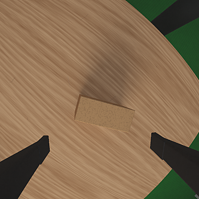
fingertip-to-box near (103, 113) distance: 0.06m.
